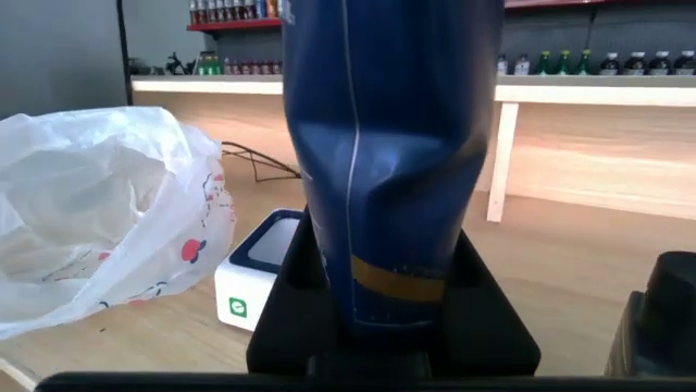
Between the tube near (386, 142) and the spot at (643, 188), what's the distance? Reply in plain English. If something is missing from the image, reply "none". Around 54.5 centimetres, point to point.
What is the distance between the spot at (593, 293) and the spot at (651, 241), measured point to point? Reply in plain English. Approximately 14.5 centimetres.
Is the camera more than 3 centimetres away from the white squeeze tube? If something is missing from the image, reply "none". none
